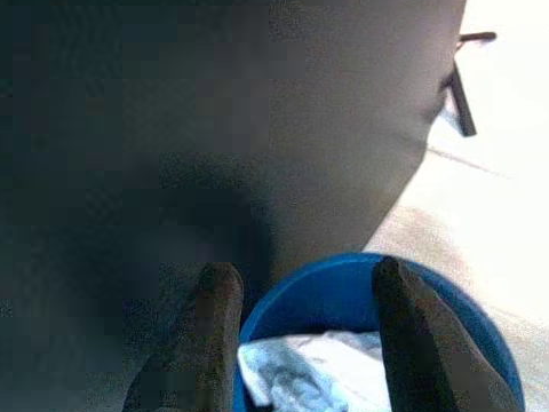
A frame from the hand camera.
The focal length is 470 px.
In terms of distance to the camera, between the white paper at (315,385) and the point at (526,159) the larger belongs to the point at (526,159).
Of the two, the point at (500,70) and the point at (389,192), the one nearest the camera is the point at (389,192).
The range from the camera to the point at (528,84) is 0.987 m.
